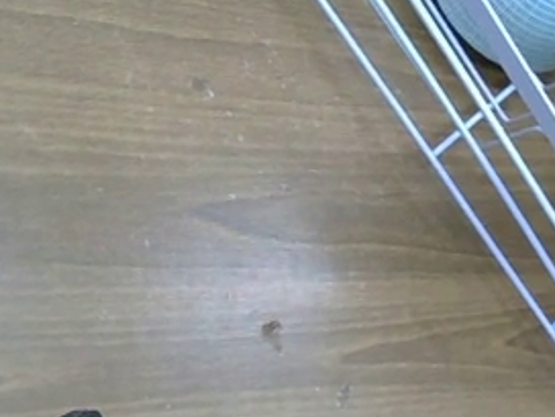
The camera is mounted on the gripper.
Input: Find which of pixel <443, 166> and pixel <109, 254> lies farther from the camera.
Output: pixel <443, 166>
Input: Is pixel <258, 97> nearer the camera than pixel <56, 330>, or is it the reverse?
Output: pixel <56, 330>
Input: how far away is pixel <498, 74> from the camera in this shot
In cm, please. Round it.
Output: roughly 43 cm
Input: From the camera, how far is pixel <117, 82>? In cm, please. Round it.
Output: roughly 36 cm
Input: How far is pixel <29, 379> from where the picture was taken? In cm, please. Round it.
Output: roughly 32 cm
